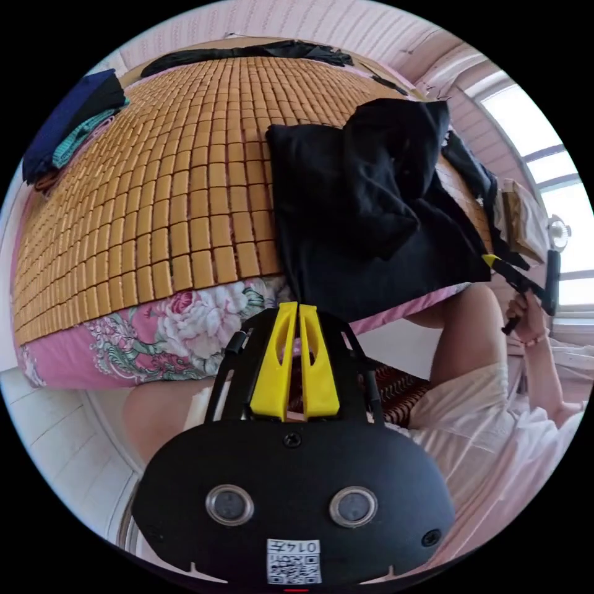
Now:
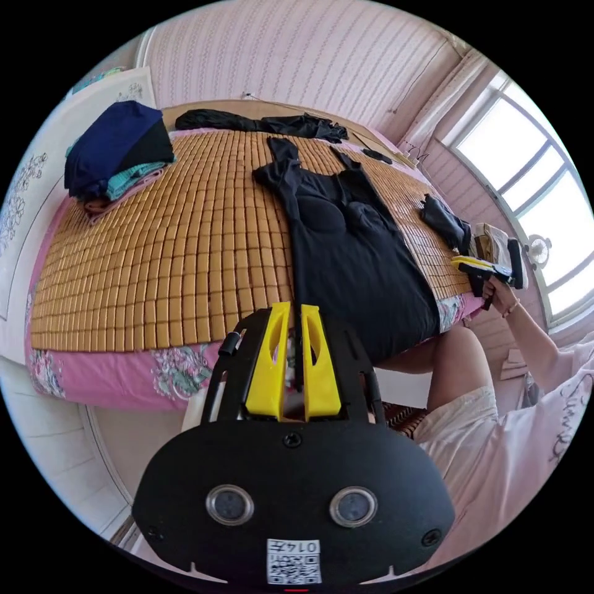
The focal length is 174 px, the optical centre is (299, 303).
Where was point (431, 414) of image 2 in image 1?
[434, 391]
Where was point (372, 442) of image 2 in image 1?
on the gripper
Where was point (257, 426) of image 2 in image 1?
on the gripper
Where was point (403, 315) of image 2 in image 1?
[419, 263]
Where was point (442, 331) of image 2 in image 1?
[459, 291]
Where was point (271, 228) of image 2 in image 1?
[231, 136]
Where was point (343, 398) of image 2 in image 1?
on the gripper
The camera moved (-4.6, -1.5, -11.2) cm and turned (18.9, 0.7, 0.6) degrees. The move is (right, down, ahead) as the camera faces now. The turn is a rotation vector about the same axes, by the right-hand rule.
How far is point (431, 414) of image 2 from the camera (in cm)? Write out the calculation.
In image 1: (434, 391)
Lens distortion: too large to triangulate
Depth by eye ≈ 32.7 cm
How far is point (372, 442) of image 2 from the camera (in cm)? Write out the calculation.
In image 1: it moves with the camera, so can't triangulate
Depth by eye ≈ 4.4 cm
